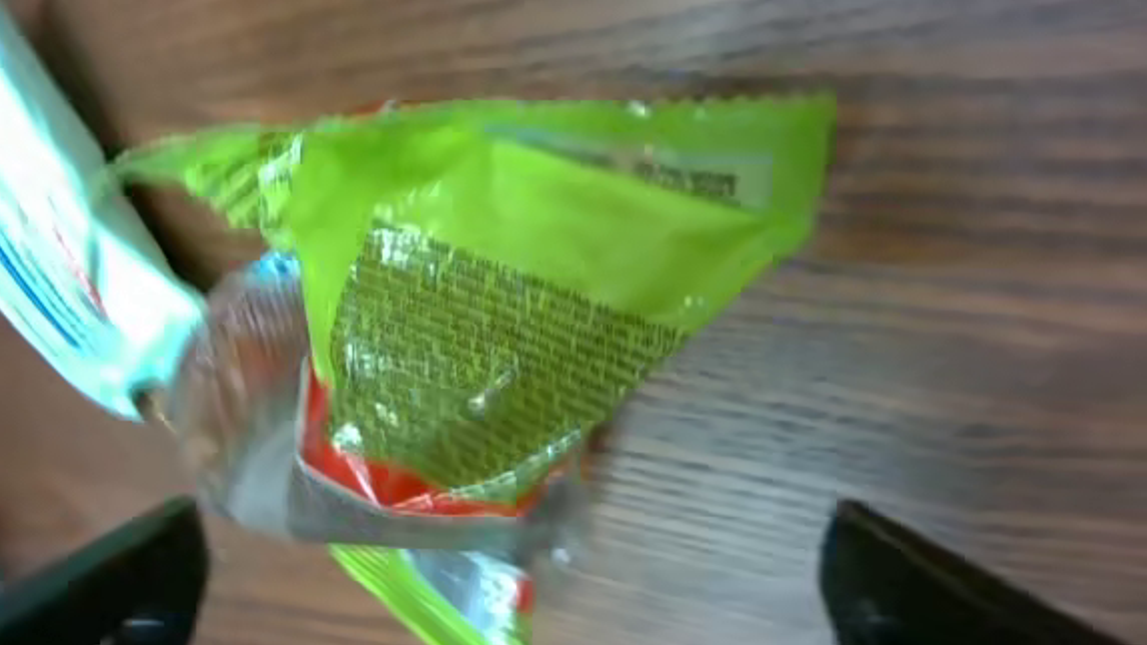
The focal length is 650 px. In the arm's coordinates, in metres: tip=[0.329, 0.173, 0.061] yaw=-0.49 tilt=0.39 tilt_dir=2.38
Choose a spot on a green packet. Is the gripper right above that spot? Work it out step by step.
Green packet: pixel (527, 239)
Spot straight below the gripper: (542, 481)
Offset right in the picture ~ -0.003 m
Offset up in the picture ~ 0.040 m
Picture right, in the arm's axes = (cos(yaw), sin(yaw)) = (cos(-0.49), sin(-0.49)) = (0.882, -0.471)
Picture up, in the arm's axes = (-sin(yaw), cos(yaw)) = (0.471, 0.882)
Move = offset right * picture right + offset up * picture up = -0.003 * (0.882, -0.471) + 0.040 * (0.471, 0.882) = (0.016, 0.037) m
Goal = tip + move = (0.329, 0.173) + (0.016, 0.037) = (0.345, 0.210) m
Distance to move = sqrt(0.016**2 + 0.037**2) = 0.040 m
Lined up (within 0.02 m)? 0.040 >= 0.02, so no
